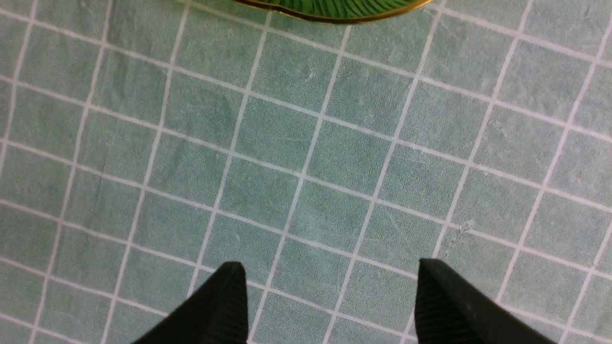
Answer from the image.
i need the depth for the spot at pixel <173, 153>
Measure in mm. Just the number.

284

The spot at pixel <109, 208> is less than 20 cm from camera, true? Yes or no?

no

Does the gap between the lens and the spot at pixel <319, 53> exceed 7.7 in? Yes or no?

yes

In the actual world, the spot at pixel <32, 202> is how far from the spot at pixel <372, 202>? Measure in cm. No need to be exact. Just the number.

23

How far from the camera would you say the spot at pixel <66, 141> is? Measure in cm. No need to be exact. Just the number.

29

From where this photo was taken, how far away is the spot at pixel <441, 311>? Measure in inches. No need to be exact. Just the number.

4

